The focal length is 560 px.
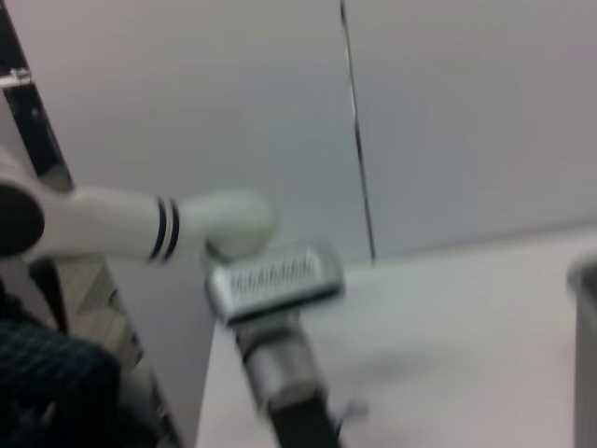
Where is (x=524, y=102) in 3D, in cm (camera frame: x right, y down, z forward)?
(28.3, -16.0, 73.1)

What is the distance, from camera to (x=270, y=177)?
76.4 centimetres

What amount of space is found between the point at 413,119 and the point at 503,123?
0.119 meters

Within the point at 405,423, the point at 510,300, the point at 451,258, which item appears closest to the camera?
the point at 405,423

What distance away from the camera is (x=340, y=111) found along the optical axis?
722 millimetres

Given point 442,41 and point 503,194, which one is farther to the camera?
point 503,194

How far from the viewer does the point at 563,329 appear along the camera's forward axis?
0.616m

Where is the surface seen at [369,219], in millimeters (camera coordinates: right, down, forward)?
(94, -11, 807)

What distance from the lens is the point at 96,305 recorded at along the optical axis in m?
2.242

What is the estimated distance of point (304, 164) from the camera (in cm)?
75.6

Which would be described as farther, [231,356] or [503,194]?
[503,194]

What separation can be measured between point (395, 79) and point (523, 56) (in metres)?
0.160

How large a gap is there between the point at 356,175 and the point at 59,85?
0.390 metres

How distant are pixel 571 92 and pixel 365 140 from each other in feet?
0.876

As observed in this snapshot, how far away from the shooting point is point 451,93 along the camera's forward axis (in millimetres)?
721

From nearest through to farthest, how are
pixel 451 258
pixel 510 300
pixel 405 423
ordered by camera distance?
pixel 405 423, pixel 510 300, pixel 451 258

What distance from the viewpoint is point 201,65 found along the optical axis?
26.98 inches

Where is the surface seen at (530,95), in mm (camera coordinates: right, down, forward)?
(289, -168, 727)

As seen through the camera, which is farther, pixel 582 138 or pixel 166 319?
pixel 166 319

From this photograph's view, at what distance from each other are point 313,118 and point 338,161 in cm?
6.8

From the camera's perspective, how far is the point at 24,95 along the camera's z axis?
298.2cm

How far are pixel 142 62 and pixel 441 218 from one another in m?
0.452

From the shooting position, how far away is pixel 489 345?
617mm
